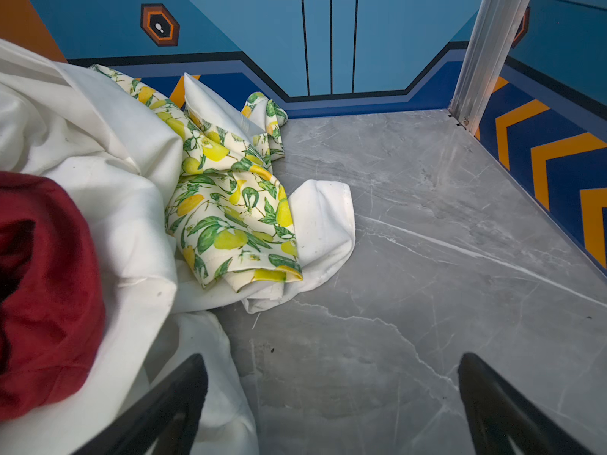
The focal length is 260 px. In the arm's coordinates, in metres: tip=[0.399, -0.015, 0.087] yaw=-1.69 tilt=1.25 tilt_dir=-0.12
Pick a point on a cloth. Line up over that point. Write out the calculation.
Cloth: at (41, 311)
Going straight down, the gripper lands at: (331, 411)
Gap right in the picture ≈ -0.137 m
Gap up in the picture ≈ 0.027 m
Picture right, in the arm's axes = (cos(yaw), sin(yaw)) = (cos(-1.69), sin(-1.69)) = (-0.119, -0.993)
Picture up, in the arm's axes = (-sin(yaw), cos(yaw)) = (0.993, -0.119)
Move = gap right · picture right + gap up · picture up = -0.137 · (-0.119, -0.993) + 0.027 · (0.993, -0.119) = (0.043, 0.133) m
New position = tip + move = (0.399, -0.015) + (0.043, 0.133) = (0.442, 0.118) m
Length of the move = √(0.043² + 0.133²) = 0.140 m
Lined up to begin with (within 0.02 m)? 0.140 ≥ 0.02, so no
